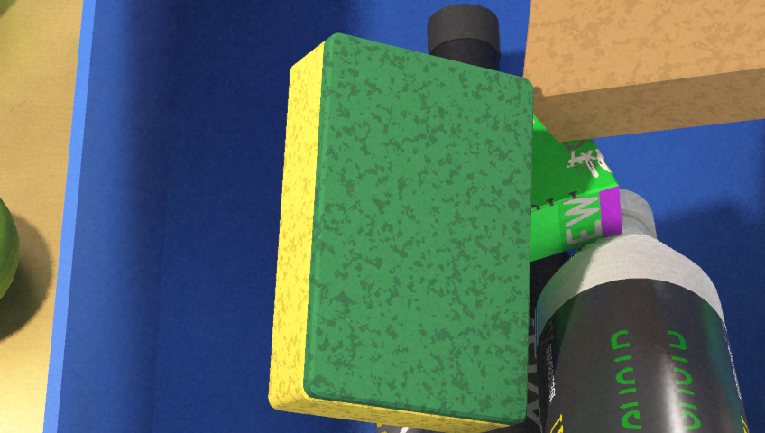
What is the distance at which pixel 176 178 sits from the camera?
0.69 m

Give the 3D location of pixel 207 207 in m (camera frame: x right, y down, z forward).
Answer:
(-0.073, -0.004, 0.685)

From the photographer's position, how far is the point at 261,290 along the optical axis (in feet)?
2.19

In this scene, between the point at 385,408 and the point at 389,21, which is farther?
the point at 389,21

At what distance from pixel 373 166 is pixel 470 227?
3.7 cm

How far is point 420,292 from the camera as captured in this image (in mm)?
495

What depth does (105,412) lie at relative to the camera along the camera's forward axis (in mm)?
536

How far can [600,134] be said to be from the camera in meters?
0.56

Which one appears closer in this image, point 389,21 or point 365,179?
point 365,179

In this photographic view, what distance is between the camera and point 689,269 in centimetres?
54.3

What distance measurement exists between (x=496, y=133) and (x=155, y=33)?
0.20 meters

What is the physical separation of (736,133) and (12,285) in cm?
31.2

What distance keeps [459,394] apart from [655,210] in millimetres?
216

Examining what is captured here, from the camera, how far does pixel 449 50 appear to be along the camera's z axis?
66.0 centimetres

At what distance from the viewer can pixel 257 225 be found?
680 millimetres

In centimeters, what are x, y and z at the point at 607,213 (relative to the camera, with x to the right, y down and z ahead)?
(7.7, -0.1, 55.7)

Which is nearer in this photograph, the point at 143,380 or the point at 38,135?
the point at 143,380
